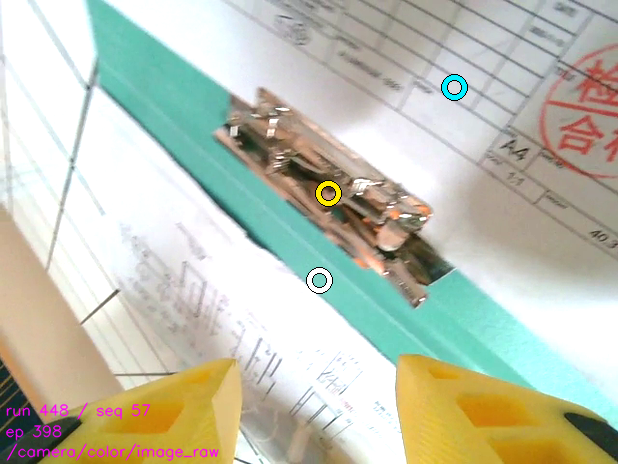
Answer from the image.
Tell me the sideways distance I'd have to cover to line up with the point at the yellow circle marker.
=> It comes to 0.5 centimetres right.
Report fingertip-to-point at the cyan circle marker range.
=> About 7.8 centimetres.
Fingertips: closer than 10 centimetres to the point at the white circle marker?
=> Yes.
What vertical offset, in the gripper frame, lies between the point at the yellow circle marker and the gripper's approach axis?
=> 2.6 centimetres up.
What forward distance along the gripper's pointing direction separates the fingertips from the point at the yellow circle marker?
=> 5.8 centimetres forward.
